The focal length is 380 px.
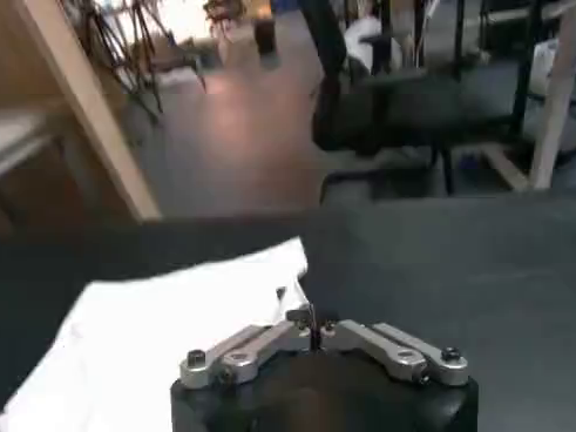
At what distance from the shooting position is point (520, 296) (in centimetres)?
24.3

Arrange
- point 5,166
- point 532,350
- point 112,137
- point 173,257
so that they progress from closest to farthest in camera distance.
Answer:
point 532,350
point 173,257
point 5,166
point 112,137

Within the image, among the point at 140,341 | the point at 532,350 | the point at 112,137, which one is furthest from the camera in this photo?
the point at 112,137

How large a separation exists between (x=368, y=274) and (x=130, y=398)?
17.9 centimetres

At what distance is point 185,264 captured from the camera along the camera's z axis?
1.099 ft

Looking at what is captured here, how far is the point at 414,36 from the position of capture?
1.766m

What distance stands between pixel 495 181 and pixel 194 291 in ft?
5.721

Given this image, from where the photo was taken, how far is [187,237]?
1.213ft

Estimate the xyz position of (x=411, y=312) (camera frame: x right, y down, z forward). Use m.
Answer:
(0.081, 0.063, 0.249)

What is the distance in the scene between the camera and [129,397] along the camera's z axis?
233 millimetres

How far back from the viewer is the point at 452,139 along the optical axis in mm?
1234

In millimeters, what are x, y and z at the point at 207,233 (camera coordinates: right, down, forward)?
(-78, 17, 371)

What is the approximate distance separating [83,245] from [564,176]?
1.900 metres

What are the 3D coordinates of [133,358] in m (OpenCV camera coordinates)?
(-0.103, 0.095, 0.253)

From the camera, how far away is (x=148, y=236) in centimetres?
38.7

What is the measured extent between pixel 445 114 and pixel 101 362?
1307mm

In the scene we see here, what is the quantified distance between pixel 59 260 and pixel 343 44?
1129 millimetres

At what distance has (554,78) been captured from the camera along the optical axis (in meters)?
1.239

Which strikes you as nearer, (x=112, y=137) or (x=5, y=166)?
(x=5, y=166)

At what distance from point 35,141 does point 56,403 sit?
809mm

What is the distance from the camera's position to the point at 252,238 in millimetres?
350

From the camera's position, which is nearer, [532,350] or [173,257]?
[532,350]

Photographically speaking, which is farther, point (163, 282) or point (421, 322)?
point (163, 282)
